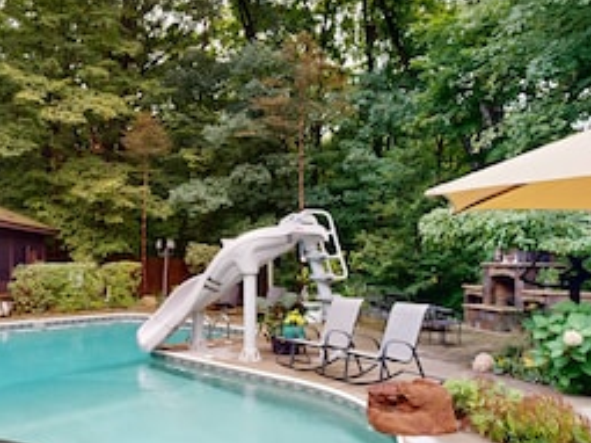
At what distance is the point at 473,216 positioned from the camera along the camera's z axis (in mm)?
8162

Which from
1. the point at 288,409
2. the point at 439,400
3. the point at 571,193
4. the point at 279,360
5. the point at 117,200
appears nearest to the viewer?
the point at 571,193

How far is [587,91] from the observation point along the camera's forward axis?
9.91m

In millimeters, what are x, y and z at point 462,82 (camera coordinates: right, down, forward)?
(3052, -2687, 11776)

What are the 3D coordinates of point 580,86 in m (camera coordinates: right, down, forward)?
(4.22, -2.04, 9.70)

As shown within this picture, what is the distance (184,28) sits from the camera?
60.5 ft

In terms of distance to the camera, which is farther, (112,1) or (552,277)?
(112,1)

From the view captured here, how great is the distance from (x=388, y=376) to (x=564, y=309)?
2173 millimetres

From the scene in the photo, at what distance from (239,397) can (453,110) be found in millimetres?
7659

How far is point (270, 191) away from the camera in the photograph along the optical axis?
50.7 ft

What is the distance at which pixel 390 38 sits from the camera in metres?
17.9

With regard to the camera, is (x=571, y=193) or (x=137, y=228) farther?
(x=137, y=228)

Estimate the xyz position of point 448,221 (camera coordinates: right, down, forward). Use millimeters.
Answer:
(2047, 44, 8424)

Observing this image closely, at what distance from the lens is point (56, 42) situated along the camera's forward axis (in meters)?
15.8

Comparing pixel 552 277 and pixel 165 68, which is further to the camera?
pixel 165 68

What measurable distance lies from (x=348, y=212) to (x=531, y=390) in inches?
360

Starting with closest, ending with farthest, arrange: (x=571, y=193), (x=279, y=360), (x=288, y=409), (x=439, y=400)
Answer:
(x=571, y=193), (x=439, y=400), (x=288, y=409), (x=279, y=360)

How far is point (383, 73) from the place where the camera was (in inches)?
619

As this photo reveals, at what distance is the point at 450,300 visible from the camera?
47.0ft

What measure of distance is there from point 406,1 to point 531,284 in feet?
34.0

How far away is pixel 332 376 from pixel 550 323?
104 inches

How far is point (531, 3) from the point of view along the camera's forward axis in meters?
8.82

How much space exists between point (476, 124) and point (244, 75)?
6.54 meters
